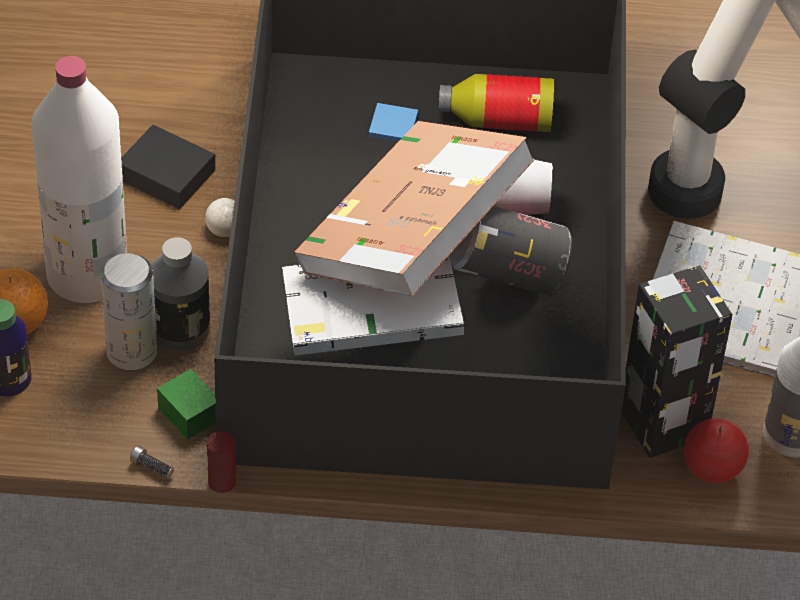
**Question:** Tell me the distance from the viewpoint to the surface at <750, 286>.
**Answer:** Maybe 2.9 m.

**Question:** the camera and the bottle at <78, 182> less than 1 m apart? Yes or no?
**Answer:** no

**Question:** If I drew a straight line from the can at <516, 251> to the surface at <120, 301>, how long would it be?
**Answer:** The distance is about 0.4 m.

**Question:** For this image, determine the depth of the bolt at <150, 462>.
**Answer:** 2.7 m.

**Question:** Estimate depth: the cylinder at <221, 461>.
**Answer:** Somewhere near 2.7 m.

